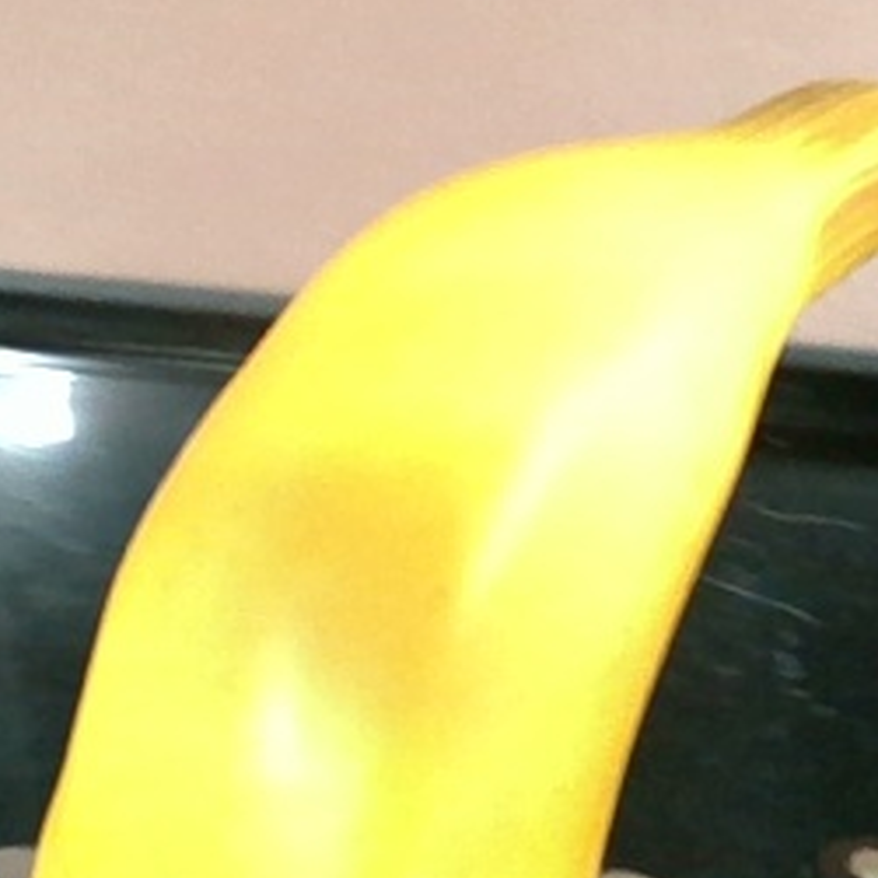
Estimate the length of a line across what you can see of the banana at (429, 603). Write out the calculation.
Real size ≈ 4.5 cm
Edge pixels: (160, 482), (645, 701)
Size in pixels = √((645 − 160)² + (701 − 482)²) = 532 px
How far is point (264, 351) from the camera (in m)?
0.124
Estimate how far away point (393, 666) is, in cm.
10.1
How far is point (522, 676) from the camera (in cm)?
10.3
